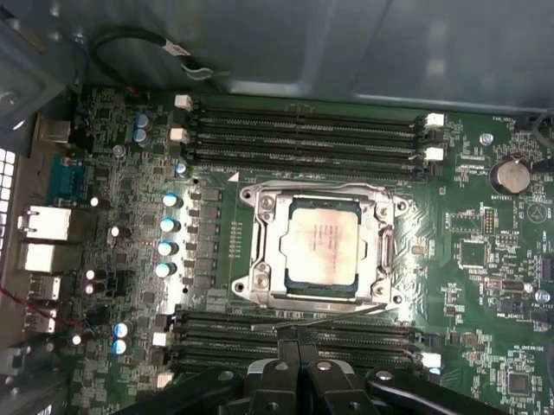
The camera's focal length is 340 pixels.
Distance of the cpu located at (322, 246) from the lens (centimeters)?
20.3 centimeters
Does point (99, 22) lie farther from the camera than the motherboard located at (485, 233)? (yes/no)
no
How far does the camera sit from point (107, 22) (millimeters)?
158 millimeters
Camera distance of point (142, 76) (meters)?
0.205 meters
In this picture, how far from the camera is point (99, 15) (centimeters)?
15.3 centimeters
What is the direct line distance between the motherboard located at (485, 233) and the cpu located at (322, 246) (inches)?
4.1 inches
